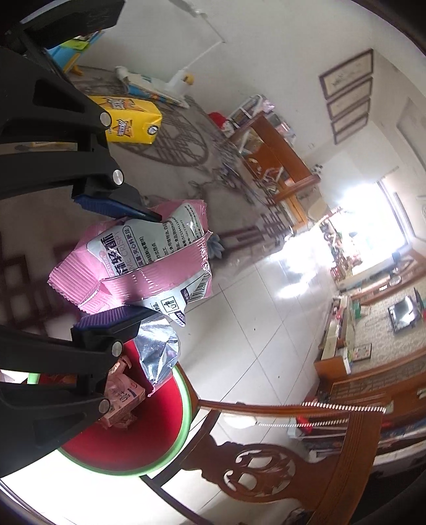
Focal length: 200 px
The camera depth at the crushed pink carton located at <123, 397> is 1.0 ft.
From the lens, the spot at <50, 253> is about 0.6 ft away.
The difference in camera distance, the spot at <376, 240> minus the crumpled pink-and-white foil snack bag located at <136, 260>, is 11.1 ft.
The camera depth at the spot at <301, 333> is 6.5 ft.
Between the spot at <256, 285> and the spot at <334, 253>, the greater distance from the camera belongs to the spot at <334, 253>.
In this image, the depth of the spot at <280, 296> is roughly 6.5 ft.
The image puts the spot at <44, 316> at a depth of 0.5 ft.
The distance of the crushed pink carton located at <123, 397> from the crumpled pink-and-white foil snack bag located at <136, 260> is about 1.1 ft.
